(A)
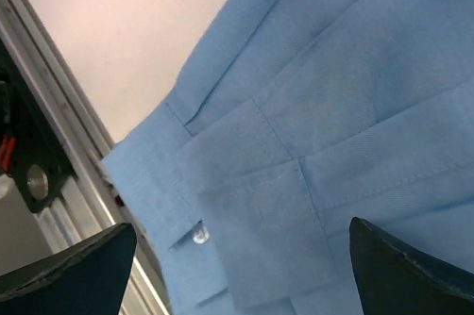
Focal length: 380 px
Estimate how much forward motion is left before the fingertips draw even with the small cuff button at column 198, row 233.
1.5 inches

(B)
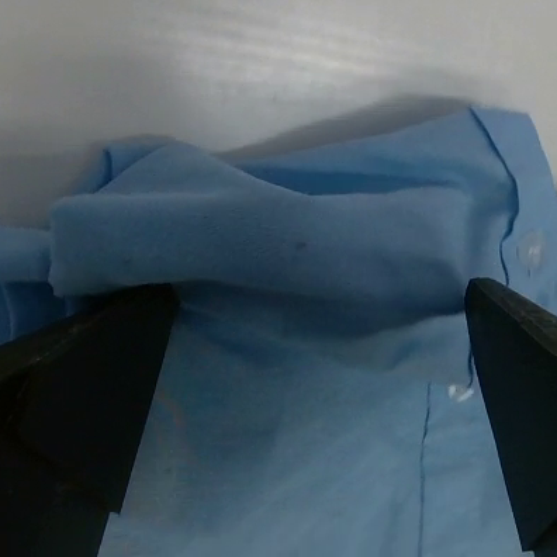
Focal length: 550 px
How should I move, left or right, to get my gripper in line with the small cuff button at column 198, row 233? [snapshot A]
Left

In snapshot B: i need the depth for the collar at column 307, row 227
5.2 inches

